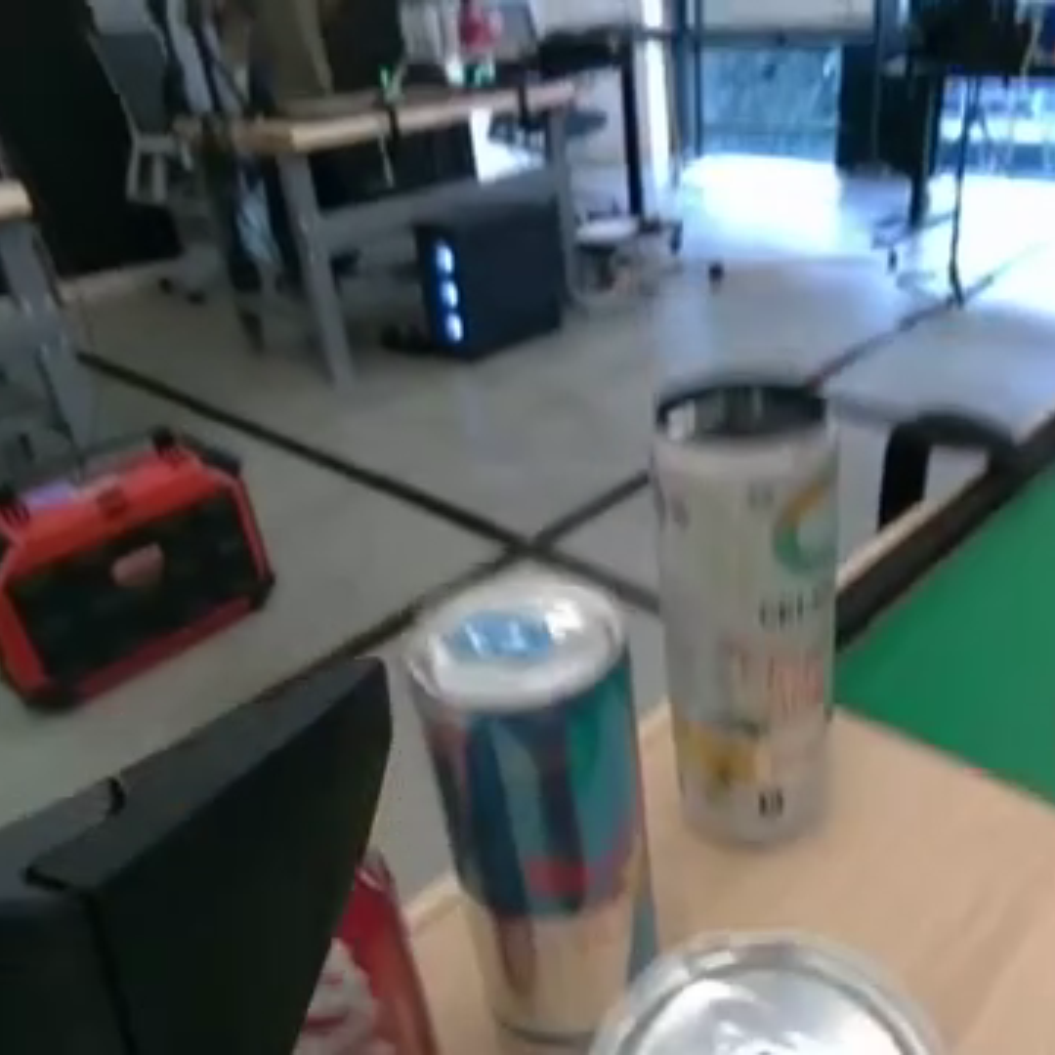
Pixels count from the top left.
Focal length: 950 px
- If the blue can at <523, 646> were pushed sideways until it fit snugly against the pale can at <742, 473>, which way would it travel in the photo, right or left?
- right
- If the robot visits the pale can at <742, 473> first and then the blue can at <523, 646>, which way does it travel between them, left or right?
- left
